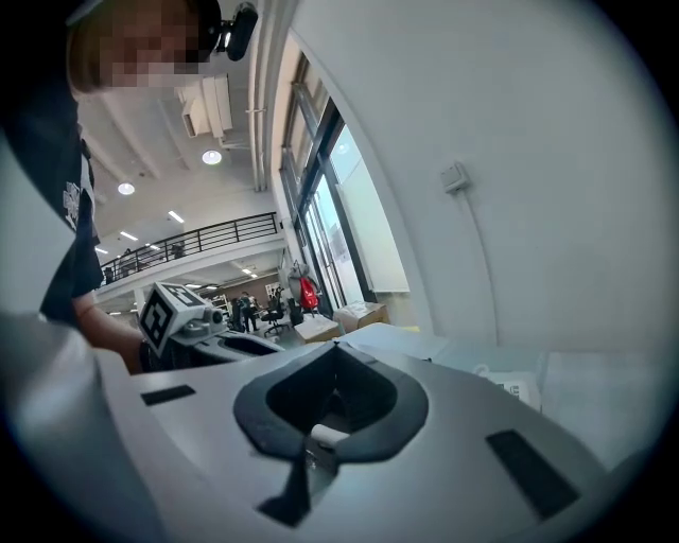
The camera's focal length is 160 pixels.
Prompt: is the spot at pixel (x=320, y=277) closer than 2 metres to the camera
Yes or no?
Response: no

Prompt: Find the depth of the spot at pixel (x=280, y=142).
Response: 3.22 metres

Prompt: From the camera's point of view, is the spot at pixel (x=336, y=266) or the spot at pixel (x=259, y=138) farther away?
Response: the spot at pixel (x=259, y=138)

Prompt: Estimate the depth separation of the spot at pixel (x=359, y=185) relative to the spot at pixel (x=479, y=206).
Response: 1.04 metres

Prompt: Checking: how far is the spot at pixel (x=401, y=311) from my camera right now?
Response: 1.59 metres

